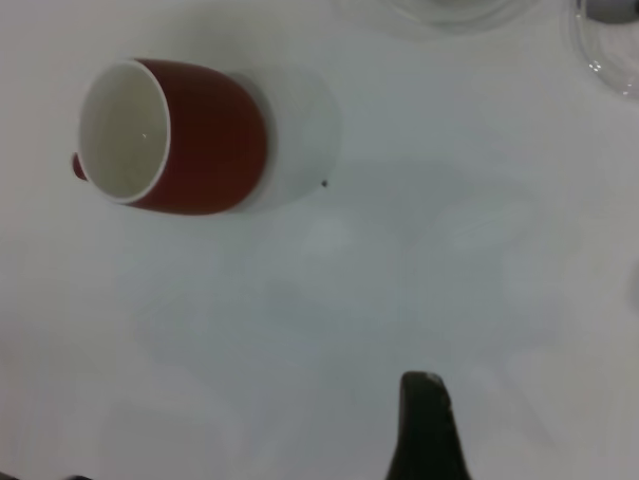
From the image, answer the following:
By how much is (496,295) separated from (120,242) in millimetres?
292

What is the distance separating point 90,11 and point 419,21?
276 millimetres

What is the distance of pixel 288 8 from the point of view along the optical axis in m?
0.407

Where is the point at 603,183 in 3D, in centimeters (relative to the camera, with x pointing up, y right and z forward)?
(2.8, 13.8, 31.7)

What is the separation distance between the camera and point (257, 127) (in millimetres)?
403

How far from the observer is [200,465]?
0.465m

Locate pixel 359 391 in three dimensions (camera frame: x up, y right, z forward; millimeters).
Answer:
(-93, 24, 392)

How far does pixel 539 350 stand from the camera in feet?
1.100

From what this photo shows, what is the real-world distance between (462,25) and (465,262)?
0.128 metres

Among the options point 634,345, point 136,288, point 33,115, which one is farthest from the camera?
point 33,115

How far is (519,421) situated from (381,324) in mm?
91

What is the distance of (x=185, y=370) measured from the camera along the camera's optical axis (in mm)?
468

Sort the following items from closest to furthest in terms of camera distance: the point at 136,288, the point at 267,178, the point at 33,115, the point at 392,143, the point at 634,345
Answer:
the point at 634,345
the point at 392,143
the point at 267,178
the point at 136,288
the point at 33,115

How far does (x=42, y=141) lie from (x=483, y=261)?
383 mm

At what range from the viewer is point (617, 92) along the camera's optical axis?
31.3 cm

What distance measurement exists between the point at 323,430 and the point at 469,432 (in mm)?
96

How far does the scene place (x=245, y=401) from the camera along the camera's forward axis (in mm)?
440

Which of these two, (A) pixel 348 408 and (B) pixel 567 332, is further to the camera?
(A) pixel 348 408

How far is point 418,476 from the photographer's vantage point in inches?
3.45

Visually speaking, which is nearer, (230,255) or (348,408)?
(348,408)

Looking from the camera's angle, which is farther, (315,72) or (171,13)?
(171,13)

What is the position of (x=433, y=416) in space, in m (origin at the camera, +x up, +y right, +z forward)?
(-0.028, 0.018, 0.104)

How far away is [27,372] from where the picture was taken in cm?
56.8
